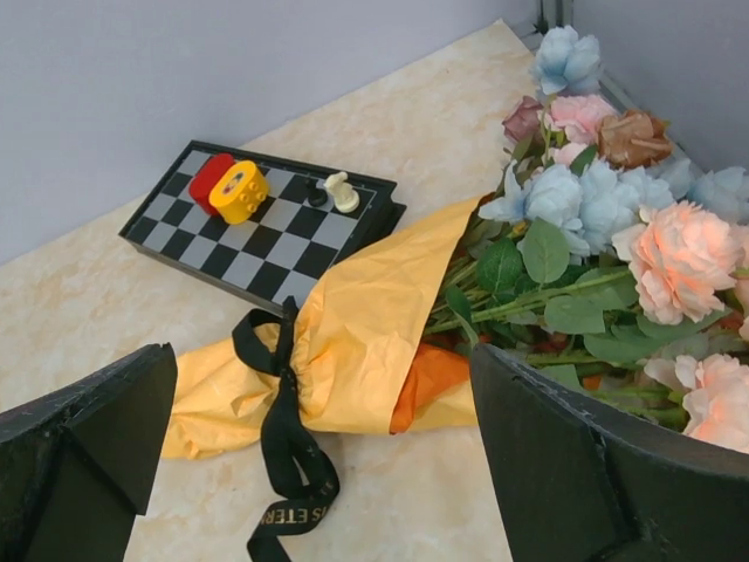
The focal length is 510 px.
### If air were blown at the bouquet at <622, 275> from the photo's middle outward, which way would the bouquet at <622, 275> be pushed, right or left?
A) right
B) left
A

### To pan the camera from the bouquet at <622, 275> toward the black ribbon at <291, 518>, which way should it turn, right or left?
A) left
B) right
A

### Pulling a blind down over this picture from the top, which disappears first: the bouquet at <622, 275> or the black ribbon at <291, 518>?
A) the bouquet
B) the black ribbon
A

